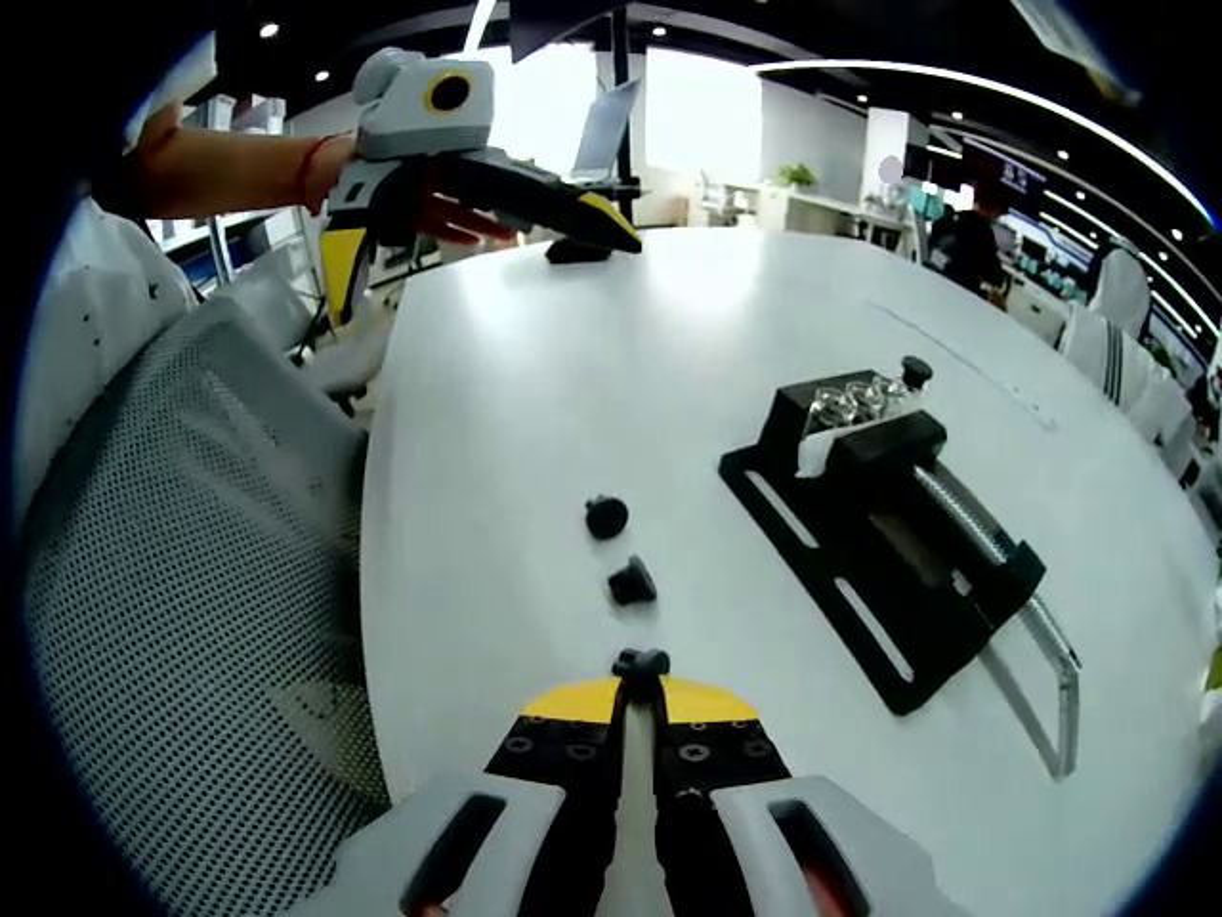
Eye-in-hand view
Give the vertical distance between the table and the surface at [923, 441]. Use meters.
0.044
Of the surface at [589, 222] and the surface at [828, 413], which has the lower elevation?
surface at [828, 413]
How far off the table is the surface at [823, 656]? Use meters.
0.000
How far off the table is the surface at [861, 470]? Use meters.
0.042
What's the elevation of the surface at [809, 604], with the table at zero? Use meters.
0.000
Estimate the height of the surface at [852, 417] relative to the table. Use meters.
0.050
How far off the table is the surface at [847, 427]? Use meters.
0.047
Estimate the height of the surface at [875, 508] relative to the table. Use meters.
0.027
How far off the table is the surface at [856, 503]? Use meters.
0.027
